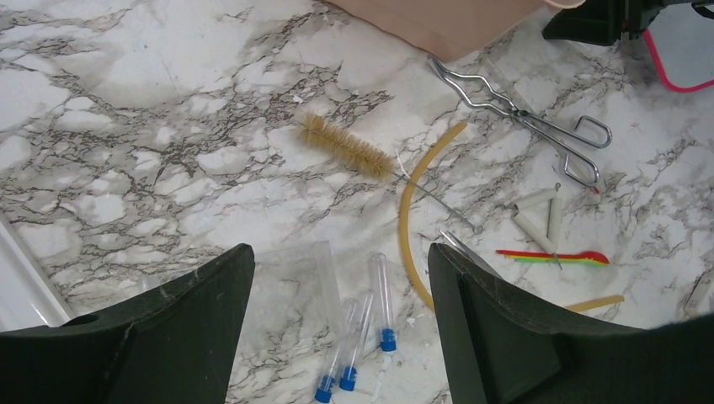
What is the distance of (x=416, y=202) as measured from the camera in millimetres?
345

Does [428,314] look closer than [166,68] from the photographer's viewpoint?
No

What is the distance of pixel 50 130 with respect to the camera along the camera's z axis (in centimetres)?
26.2

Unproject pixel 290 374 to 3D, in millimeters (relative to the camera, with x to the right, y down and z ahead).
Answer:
(-57, 136, 293)

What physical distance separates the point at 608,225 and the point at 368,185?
29.3 cm

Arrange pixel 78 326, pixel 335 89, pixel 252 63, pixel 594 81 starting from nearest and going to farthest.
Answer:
pixel 78 326 < pixel 252 63 < pixel 335 89 < pixel 594 81

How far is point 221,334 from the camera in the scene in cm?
11.1

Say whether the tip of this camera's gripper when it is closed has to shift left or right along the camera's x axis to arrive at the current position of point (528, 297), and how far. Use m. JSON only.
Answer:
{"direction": "right", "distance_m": 0.049}

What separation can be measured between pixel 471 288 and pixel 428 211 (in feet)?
0.829

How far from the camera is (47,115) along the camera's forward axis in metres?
0.263

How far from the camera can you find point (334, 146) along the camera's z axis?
30.3 centimetres

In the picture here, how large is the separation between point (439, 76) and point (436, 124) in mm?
50

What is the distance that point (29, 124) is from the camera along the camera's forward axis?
259mm

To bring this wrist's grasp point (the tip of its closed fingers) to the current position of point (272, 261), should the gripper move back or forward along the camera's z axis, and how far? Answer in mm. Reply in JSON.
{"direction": "forward", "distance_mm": 150}

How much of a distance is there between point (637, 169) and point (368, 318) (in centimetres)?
38.2

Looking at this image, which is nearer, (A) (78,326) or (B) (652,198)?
(A) (78,326)

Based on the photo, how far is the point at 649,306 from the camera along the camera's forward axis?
422mm

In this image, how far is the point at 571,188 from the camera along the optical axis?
405 millimetres

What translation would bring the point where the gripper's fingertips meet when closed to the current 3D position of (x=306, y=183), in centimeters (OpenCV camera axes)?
(-3.9, -3.8, 16.6)

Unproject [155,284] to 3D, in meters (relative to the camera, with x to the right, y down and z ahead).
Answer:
(-0.154, 0.058, 0.272)

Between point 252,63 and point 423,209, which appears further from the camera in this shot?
point 423,209

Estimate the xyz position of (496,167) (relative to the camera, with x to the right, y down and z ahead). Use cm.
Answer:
(14.1, -4.0, 37.7)

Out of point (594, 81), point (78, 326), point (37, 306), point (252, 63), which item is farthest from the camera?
point (594, 81)

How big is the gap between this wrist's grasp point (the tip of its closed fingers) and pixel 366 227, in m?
0.178

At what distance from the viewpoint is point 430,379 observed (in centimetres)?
33.0

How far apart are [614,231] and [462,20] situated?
0.303m

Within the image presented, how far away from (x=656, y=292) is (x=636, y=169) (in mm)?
148
